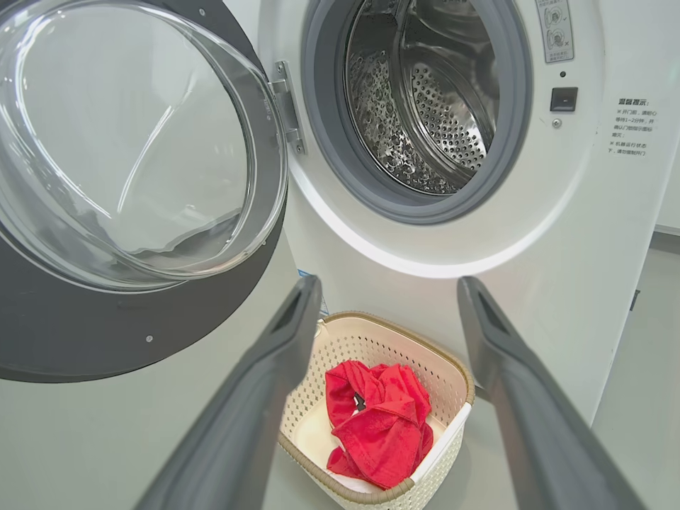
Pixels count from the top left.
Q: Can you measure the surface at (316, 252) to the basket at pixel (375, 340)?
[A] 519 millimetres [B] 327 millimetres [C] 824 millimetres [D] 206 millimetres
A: D
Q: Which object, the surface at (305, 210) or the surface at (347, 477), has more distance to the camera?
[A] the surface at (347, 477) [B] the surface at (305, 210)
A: B
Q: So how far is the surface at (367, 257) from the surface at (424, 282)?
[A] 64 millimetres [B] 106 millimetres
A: B
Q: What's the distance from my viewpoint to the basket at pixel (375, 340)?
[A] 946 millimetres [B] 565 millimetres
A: B
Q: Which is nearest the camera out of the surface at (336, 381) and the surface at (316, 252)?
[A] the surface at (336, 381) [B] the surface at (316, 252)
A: A
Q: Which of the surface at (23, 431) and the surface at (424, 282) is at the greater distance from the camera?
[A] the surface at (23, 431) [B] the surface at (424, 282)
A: A
